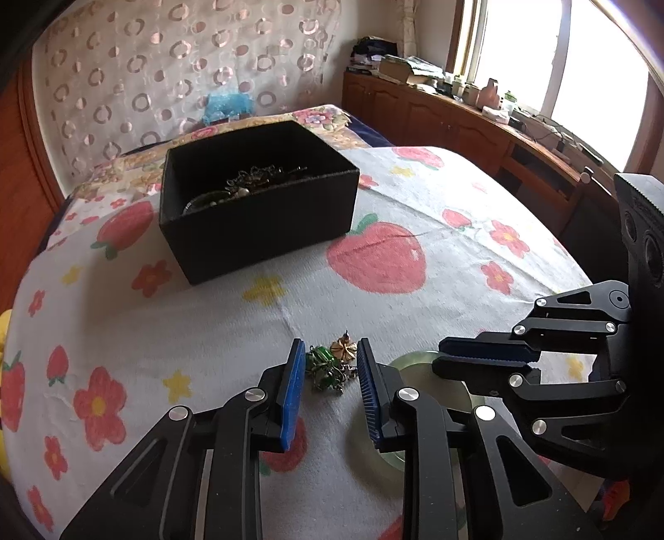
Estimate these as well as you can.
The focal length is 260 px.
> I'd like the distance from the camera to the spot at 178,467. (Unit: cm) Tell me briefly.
4.3 cm from the camera.
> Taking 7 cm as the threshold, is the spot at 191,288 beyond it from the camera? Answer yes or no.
yes
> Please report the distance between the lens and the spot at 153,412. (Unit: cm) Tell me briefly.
Its depth is about 10.3 cm.
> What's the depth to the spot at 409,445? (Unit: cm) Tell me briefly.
About 6.1 cm from the camera.
